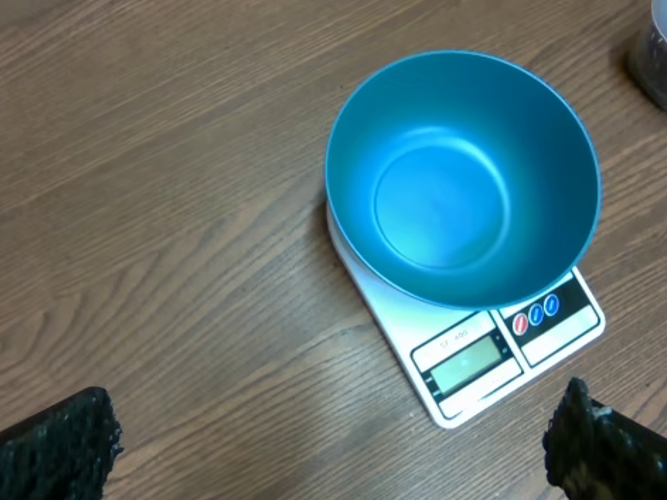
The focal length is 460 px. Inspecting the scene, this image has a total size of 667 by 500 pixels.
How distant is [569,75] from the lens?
412 millimetres

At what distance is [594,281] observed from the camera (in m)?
0.363

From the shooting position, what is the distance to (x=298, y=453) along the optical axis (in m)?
0.324

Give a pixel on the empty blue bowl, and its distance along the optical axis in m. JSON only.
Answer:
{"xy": [460, 172], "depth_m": 0.341}

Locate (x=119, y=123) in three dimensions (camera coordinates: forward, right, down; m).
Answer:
(0.387, -0.179, -0.105)

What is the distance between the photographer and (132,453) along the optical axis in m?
0.321

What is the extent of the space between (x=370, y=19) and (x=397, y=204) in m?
0.199

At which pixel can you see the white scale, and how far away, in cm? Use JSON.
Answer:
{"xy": [510, 351], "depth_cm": 33.0}

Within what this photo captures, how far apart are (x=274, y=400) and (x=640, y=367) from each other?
0.919 feet

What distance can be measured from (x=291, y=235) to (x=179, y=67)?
0.183 metres

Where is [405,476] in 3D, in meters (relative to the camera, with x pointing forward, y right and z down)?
(0.322, 0.051, 0.160)

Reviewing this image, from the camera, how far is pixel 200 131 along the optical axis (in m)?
0.387

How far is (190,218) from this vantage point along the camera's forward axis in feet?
1.202

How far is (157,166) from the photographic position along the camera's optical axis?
377 millimetres

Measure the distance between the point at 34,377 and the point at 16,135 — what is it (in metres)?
0.199

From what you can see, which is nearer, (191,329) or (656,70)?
(191,329)

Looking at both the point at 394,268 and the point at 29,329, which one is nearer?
the point at 394,268

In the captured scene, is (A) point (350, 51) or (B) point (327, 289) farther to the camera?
(A) point (350, 51)

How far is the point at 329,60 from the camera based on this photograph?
408 millimetres
